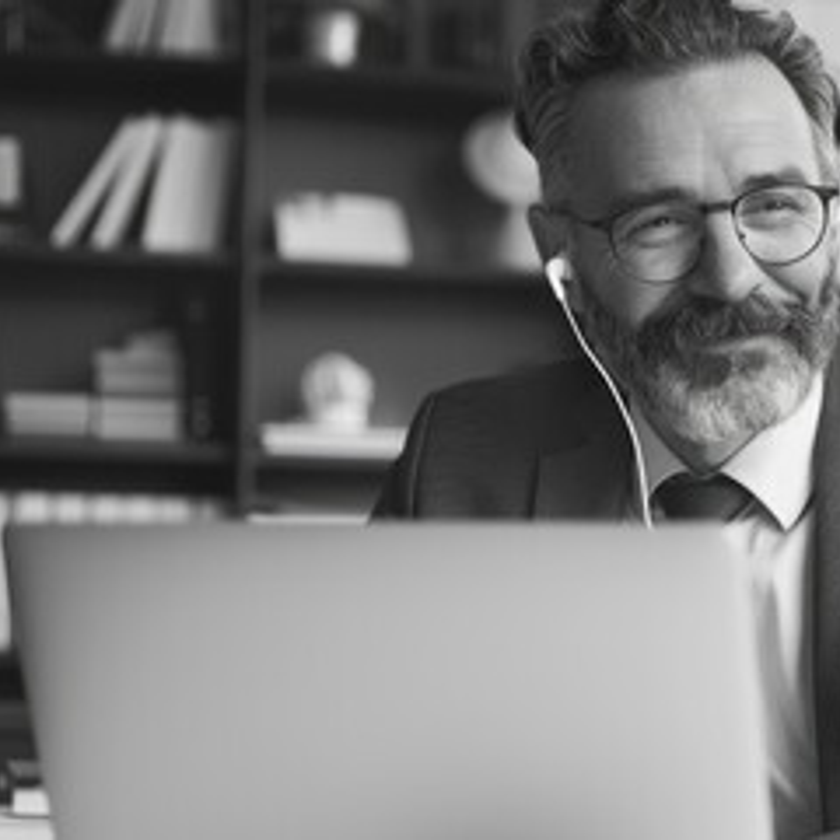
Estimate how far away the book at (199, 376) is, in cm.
441.8
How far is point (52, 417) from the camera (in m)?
4.305
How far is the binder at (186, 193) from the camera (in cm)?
433.6
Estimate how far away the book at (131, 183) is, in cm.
432.0
